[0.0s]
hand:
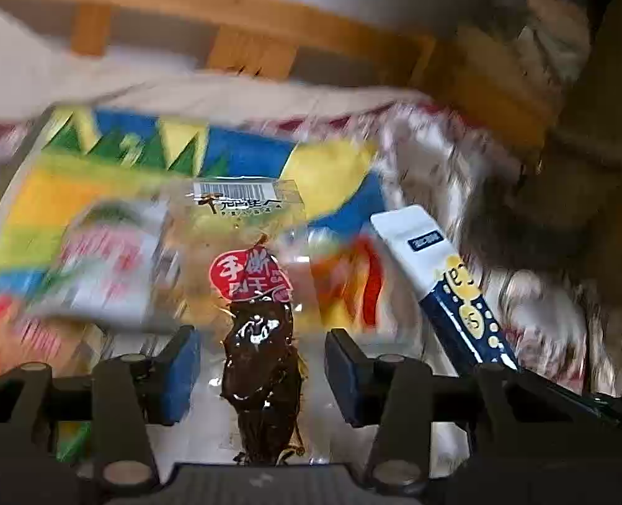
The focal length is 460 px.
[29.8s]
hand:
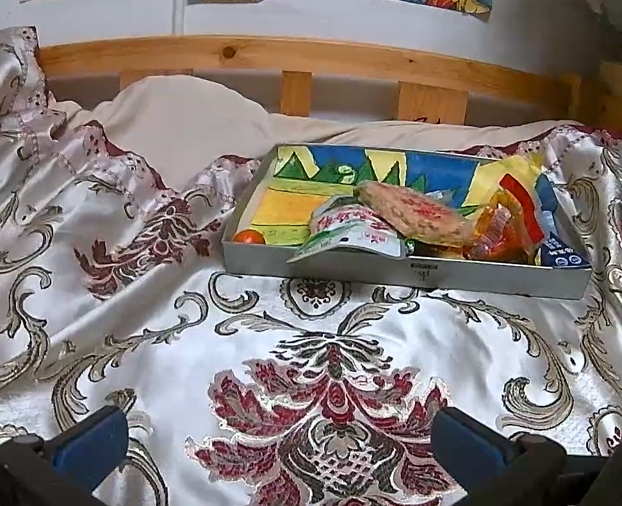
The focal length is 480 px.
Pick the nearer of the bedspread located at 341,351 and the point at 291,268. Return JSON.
{"value": "bedspread located at 341,351"}
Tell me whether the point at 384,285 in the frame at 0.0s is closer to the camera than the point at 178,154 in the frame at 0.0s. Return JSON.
{"value": true}
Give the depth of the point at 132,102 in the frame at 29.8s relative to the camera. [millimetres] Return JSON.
{"value_mm": 608}
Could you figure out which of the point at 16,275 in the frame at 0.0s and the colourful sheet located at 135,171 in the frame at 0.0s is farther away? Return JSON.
{"value": "colourful sheet located at 135,171 in the frame at 0.0s"}
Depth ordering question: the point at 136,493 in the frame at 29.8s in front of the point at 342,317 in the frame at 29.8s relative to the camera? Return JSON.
{"value": true}
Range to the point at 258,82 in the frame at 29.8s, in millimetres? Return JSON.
{"value_mm": 705}
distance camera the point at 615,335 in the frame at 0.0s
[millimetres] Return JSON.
{"value_mm": 386}
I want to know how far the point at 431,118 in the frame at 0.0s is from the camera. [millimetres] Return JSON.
{"value_mm": 541}
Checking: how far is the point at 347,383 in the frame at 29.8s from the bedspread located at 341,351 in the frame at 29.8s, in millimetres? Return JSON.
{"value_mm": 23}
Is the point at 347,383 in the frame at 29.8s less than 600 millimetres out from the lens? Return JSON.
{"value": true}
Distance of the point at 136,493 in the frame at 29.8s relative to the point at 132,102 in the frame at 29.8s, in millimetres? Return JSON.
{"value_mm": 547}
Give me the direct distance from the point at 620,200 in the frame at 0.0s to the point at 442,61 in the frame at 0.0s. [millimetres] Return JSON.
{"value_mm": 373}
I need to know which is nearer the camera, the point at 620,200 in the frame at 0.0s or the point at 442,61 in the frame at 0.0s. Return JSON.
{"value": "point at 620,200 in the frame at 0.0s"}
